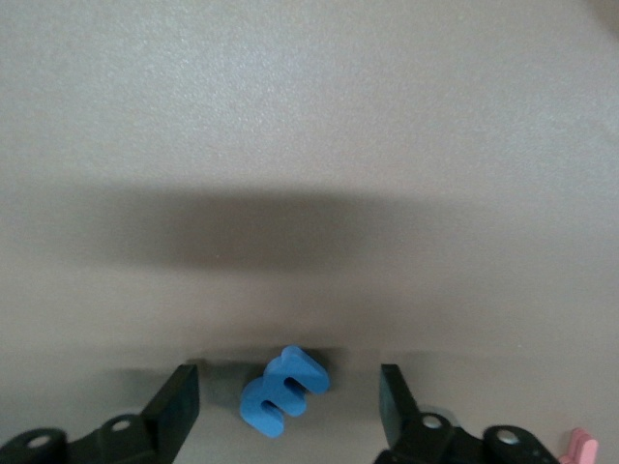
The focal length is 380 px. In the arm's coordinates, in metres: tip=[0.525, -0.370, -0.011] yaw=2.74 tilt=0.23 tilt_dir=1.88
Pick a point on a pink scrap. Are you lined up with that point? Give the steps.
Pink scrap: at (580, 447)
Where the gripper would land: (288, 377)
Error right in the picture ~ 0.144 m
Error up in the picture ~ -0.052 m
Picture right, in the arm's axes = (cos(yaw), sin(yaw)) = (cos(2.74), sin(2.74)) = (-0.920, 0.391)
Picture up, in the arm's axes = (-sin(yaw), cos(yaw)) = (-0.391, -0.920)
Move = error right * picture right + error up * picture up = 0.144 * (-0.920, 0.391) + (-0.052) * (-0.391, -0.920) = (-0.112, 0.104) m
Target = tip + move = (0.525, -0.370) + (-0.112, 0.104) = (0.413, -0.266) m
Length of the move = sqrt((-0.112)**2 + 0.104**2) = 0.153 m
Lined up (within 0.02 m)? 0.153 >= 0.02, so no
